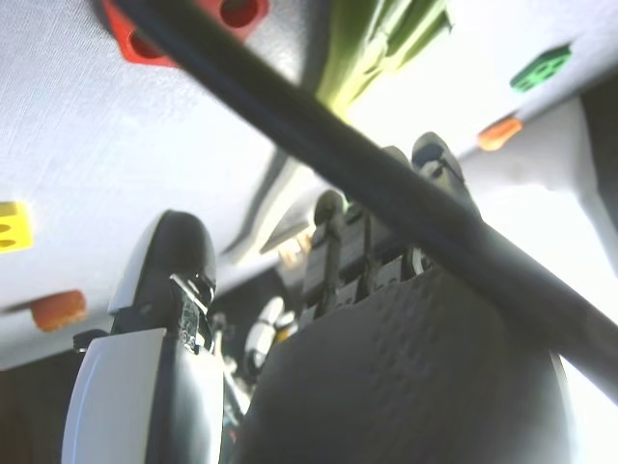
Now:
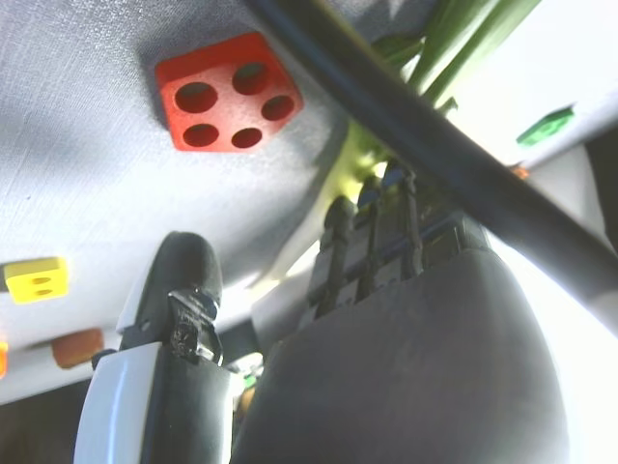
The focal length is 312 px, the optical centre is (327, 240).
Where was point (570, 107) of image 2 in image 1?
[567, 45]
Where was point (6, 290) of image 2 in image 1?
out of view
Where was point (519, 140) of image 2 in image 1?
[512, 83]
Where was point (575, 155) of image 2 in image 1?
[571, 108]
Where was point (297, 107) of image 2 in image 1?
[262, 9]
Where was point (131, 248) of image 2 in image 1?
[98, 195]
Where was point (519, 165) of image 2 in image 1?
[513, 116]
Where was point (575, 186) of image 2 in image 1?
[569, 139]
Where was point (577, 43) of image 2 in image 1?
out of view
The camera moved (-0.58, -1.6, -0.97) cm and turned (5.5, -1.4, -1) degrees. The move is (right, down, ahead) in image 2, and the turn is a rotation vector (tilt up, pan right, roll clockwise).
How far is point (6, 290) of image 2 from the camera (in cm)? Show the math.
Same point in image 1: out of view, so can't triangulate
Depth by eye ≈ 17.7 cm
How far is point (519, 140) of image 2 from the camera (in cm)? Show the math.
Same point in image 1: (512, 83)
Lens distortion: small
With the camera's turn undone = (512, 83) rotated by (-5.5, 1.4, 1) degrees = (517, 120)
Shift in y = 120 - 140 = -20 px
Pixels from centre = 120 - 240 = -120 px
Depth = (focal length * move down - pixels from centre * move ahead) / shift = (312 * (-1.6) - (-120) * (-0.97)) / (-20) = (-499.2 - 116.4) / (-20) = -615.6 / (-20) = 30.8 cm
